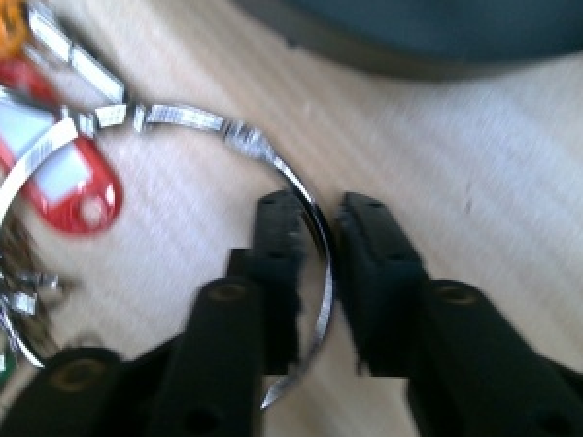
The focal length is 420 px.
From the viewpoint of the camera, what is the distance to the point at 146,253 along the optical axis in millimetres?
113

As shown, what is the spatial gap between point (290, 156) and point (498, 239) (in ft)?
0.20

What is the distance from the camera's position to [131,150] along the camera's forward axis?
0.355ft

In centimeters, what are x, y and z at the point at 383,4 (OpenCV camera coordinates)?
(2.3, -5.2, 10.3)

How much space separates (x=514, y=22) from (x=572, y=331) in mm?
85

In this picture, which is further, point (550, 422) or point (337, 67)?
point (337, 67)

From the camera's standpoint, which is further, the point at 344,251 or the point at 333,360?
the point at 333,360

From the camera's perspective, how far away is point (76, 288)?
0.12m

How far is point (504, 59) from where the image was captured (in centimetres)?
10.4

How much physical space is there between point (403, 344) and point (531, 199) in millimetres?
62

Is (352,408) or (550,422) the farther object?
(352,408)

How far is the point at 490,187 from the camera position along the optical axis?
0.367ft

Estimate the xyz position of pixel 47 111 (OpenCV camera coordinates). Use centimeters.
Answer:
(-6.2, -2.7, 10.5)

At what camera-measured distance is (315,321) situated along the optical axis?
11.9 cm

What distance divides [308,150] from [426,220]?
0.04 m

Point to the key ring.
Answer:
[300,189]

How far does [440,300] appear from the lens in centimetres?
7.0

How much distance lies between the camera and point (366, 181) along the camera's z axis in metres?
0.11
